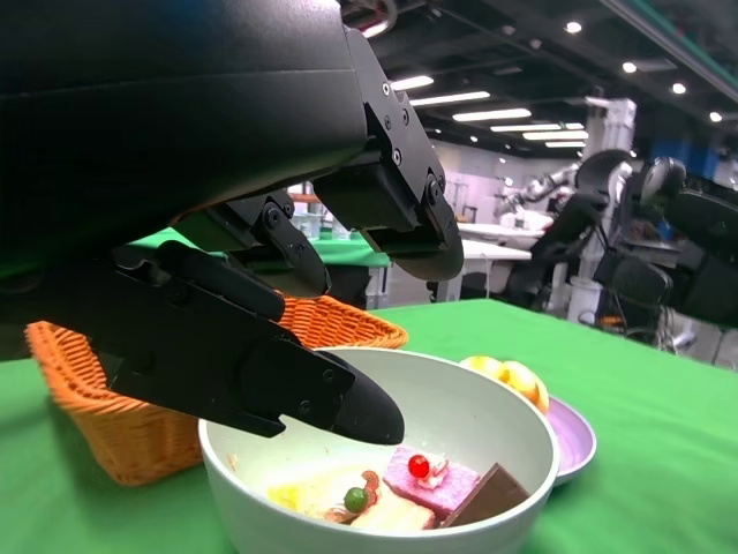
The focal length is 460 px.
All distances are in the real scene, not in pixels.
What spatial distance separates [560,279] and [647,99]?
4.487 meters

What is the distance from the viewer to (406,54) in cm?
561.6

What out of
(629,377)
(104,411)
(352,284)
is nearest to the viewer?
(104,411)

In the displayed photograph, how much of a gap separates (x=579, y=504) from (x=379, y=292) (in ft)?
2.934

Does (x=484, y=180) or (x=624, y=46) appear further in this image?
(x=484, y=180)

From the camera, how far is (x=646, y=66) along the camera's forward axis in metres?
5.344

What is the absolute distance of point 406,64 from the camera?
19.166ft

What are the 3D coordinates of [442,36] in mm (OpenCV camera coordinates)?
(760, -2832, 5255)

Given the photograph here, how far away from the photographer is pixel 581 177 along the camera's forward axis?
6.229 ft

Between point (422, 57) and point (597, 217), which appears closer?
point (597, 217)

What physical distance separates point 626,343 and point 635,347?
19 millimetres

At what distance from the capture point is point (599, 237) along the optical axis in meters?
2.637

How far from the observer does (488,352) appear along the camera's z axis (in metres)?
0.650

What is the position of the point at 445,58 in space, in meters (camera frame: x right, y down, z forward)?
(0.877, -2.820, 5.763)

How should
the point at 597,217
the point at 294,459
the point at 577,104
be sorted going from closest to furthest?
the point at 294,459 < the point at 597,217 < the point at 577,104

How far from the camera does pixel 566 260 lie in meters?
2.092

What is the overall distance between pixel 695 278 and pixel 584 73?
6.180m

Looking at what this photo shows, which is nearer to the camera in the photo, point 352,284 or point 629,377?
point 629,377

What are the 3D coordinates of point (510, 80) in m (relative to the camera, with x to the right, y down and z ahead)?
(1.718, -2.558, 5.803)

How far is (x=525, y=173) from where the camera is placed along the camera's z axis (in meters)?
6.141

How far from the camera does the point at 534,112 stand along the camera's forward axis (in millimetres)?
5896

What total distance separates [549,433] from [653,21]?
18.472 feet

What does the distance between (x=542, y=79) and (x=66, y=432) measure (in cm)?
648.7
